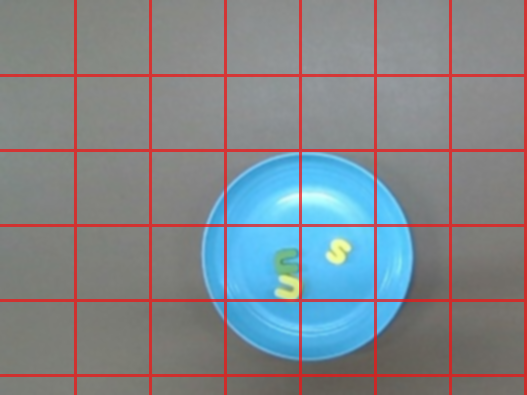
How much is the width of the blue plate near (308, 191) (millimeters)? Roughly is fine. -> approximately 200 mm
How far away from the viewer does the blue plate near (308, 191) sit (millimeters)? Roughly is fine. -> approximately 559 mm
